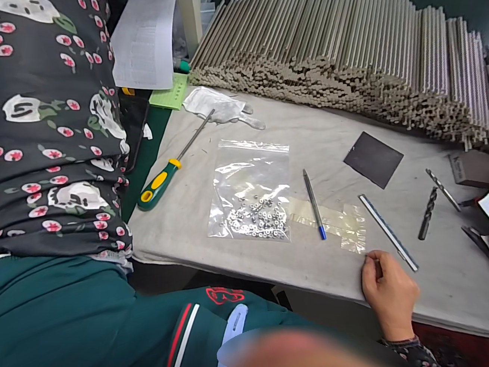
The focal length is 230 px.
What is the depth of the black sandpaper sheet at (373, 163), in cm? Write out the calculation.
Edges: (351, 147), (394, 172)
Real size across the view ≈ 10.7 cm
Size in the image = sqrt((394 - 351)^2 + (172 - 147)^2) = 50 px
Distance = focal length * real size / size in the image = 230 * 10.7 / 50 = 49.2 cm
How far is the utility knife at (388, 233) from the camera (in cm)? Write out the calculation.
Edges: (360, 194), (417, 271)
Real size across the view ≈ 18.1 cm
Size in the image = sqrt((417 - 360)^2 + (271 - 194)^2) = 96 px
Distance = focal length * real size / size in the image = 230 * 18.1 / 96 = 43.4 cm
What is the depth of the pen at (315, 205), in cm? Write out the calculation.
Edges: (303, 169), (324, 240)
Real size across the view ≈ 14.3 cm
Size in the image = sqrt((324 - 303)^2 + (240 - 169)^2) = 74 px
Distance = focal length * real size / size in the image = 230 * 14.3 / 74 = 44.4 cm
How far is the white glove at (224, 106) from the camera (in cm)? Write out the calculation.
Edges: (186, 96), (265, 127)
Real size across the view ≈ 18.5 cm
Size in the image = sqrt((265 - 186)^2 + (127 - 96)^2) = 85 px
Distance = focal length * real size / size in the image = 230 * 18.5 / 85 = 50.1 cm
